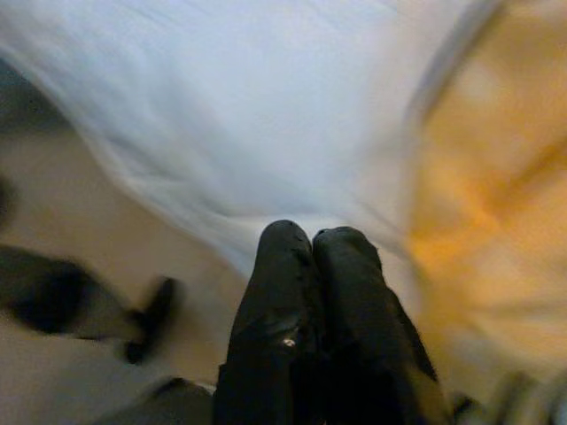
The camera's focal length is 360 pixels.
Operator: distance the surface at x=270, y=134 and the surface at x=144, y=150
A rough figure will do. Spell it out.
Robot: Nine centimetres.
Operator: distance the surface at x=506, y=159 and the surface at x=147, y=351
A rough figure will do. Spell it out.
Robot: Eighty-eight centimetres.
Operator: distance the surface at x=174, y=52 and the surface at x=171, y=274
A rough figure will do. Spell it out.
Robot: Seventy-six centimetres.
Operator: What's the depth to the surface at x=437, y=52? A rough figure will do. Spell it out.
Robot: Sixteen centimetres.
Operator: Find out if the surface at x=506, y=159 is farther than 30 centimetres from the camera
Robot: Nope.
Operator: From where this photo was taken, how far away is the surface at x=174, y=52? A rough figure will do. Spell it out.
Robot: Twenty centimetres.
Operator: Looking at this photo, what's the depth of the surface at x=144, y=150? A rough figure will do. Spell it out.
Robot: Twenty-three centimetres.
